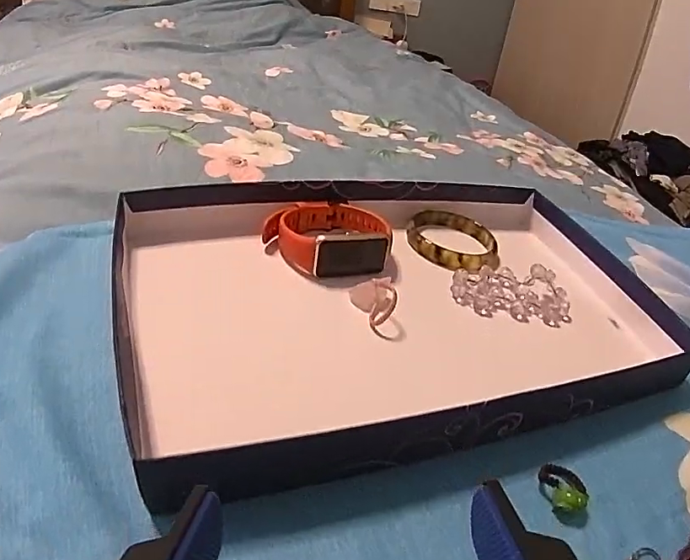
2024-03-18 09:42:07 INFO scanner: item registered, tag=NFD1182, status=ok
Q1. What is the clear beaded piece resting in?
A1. A shallow box or tray with a pale inside

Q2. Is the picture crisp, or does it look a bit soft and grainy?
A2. It looks a bit soft and grainy, with fine details slightly smeared.

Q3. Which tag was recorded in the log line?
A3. The tag recorded was NFD1182.

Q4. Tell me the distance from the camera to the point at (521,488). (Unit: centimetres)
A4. 18.9 cm

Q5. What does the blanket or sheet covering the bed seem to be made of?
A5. Woven fabric

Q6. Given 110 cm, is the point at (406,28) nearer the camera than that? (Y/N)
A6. N

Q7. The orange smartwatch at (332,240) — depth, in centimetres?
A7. 27.2 cm

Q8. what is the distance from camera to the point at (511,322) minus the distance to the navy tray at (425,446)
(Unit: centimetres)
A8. 9.7 cm

